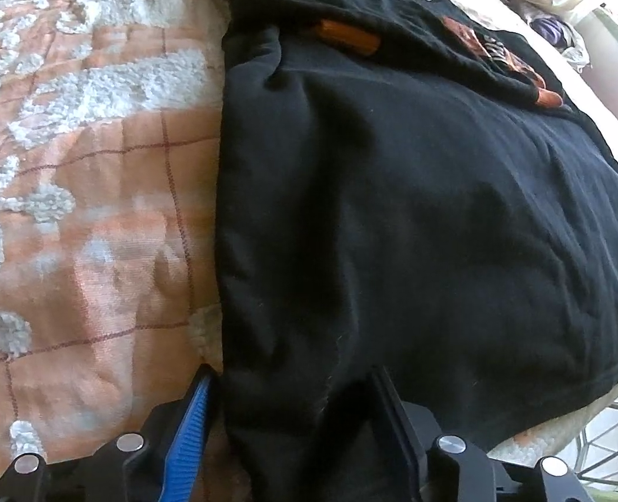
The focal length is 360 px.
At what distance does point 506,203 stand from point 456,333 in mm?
79

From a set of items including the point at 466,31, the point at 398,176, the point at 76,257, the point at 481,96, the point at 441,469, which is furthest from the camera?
the point at 466,31

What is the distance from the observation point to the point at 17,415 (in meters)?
0.080

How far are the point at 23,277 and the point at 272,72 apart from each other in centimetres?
13.2

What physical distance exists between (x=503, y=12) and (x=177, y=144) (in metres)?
0.778

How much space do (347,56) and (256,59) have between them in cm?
7.1

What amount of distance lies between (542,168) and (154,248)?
24.6 cm

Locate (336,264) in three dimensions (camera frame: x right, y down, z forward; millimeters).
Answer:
(9, 4, 119)

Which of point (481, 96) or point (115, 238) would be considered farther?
point (481, 96)

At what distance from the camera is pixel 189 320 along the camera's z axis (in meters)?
0.109

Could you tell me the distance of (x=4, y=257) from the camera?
0.313 feet

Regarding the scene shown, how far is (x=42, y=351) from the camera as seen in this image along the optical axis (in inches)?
3.57

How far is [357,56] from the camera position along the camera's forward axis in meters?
0.205

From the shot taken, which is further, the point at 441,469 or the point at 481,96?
the point at 481,96

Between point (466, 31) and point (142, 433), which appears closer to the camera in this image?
point (142, 433)

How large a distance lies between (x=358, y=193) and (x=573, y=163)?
0.239 metres

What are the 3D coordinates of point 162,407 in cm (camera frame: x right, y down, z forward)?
(-3.9, 4.1, 8.4)

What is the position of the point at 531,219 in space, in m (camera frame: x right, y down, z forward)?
(0.122, -0.020, 0.171)

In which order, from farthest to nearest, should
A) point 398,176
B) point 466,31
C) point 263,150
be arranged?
point 466,31, point 398,176, point 263,150

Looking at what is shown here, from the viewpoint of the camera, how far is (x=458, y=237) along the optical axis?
14.6 centimetres

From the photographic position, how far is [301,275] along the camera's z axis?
117mm

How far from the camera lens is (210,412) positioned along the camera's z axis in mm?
96

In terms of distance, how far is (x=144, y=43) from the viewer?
17.6 cm
